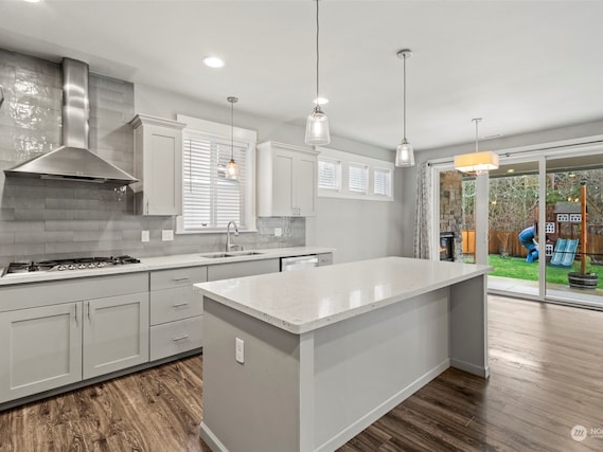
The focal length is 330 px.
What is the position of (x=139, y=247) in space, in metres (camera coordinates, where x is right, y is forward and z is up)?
(-1.64, 3.43, -0.21)

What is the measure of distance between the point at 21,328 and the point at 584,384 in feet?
13.6

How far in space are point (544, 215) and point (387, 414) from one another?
14.9 feet

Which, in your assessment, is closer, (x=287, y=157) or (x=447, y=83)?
(x=447, y=83)

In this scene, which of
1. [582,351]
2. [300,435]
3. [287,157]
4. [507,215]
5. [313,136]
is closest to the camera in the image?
[300,435]

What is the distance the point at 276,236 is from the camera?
4.64 metres

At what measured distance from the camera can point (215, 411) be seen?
1893 millimetres

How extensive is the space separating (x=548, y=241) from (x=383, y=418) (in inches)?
179

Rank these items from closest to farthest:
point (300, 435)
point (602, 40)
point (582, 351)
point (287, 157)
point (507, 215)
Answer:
point (300, 435) < point (602, 40) < point (582, 351) < point (287, 157) < point (507, 215)

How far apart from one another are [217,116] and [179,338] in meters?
2.54

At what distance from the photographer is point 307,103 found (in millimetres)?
3995

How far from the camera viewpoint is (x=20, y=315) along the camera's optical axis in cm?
233

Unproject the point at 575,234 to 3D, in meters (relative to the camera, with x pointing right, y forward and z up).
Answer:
(4.10, 4.86, -0.13)

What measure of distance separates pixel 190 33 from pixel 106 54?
33.7 inches

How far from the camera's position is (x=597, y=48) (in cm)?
263

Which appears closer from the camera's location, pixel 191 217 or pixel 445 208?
pixel 191 217

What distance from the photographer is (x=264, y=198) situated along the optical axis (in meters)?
4.28

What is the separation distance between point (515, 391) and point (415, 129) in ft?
12.4

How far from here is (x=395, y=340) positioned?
227 centimetres

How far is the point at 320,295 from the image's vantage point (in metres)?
1.77

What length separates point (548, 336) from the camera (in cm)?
360

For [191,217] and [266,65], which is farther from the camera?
[191,217]

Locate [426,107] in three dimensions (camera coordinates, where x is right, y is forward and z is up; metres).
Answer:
(1.55, 4.08, 1.46)
